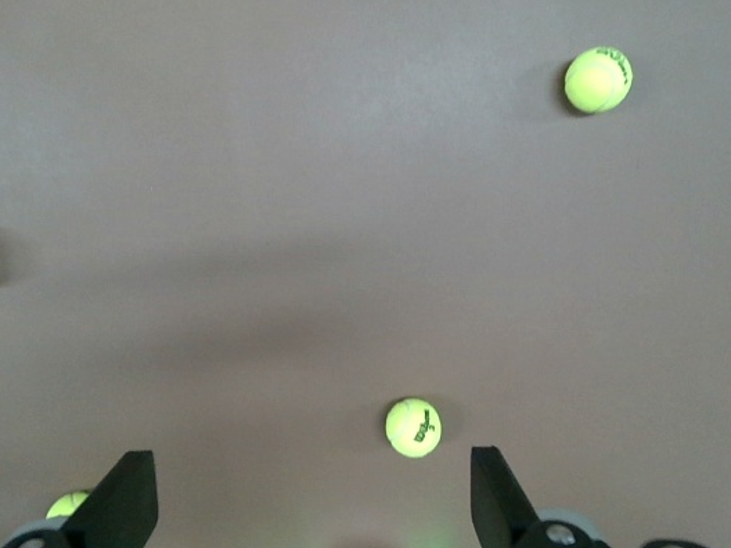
How far apart are the spot at x=141, y=118 and the spot at x=116, y=136 in real space, point to point?

Approx. 0.038 meters.

Kindly provide the distance between the spot at x=713, y=356 and the spot at x=49, y=343.

Approx. 0.855 meters.

Work out how far the spot at x=212, y=444 is from the spot at x=172, y=148.

Approx. 0.389 meters.

Check whether the distance from the camera to the spot at x=141, y=118 exceeds 0.3 meters. (yes/no)

Yes.

How far off is the spot at x=49, y=343 from whoever took this picture?

Approx. 0.680 meters.

How far is the spot at x=116, y=136 from where the picture was taken?

Approx. 0.624 meters.

